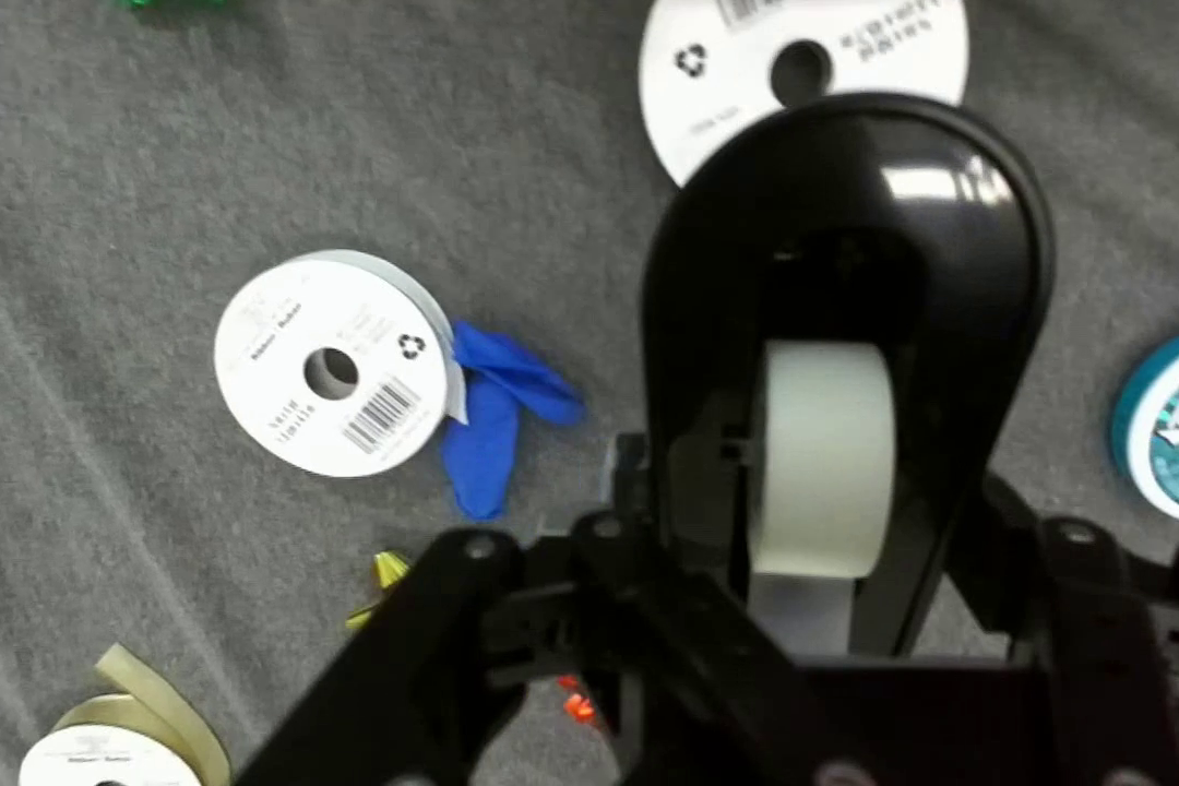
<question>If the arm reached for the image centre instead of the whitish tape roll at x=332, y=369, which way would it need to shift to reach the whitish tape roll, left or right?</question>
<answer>left</answer>
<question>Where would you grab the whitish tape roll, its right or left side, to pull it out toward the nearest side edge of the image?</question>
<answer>left</answer>
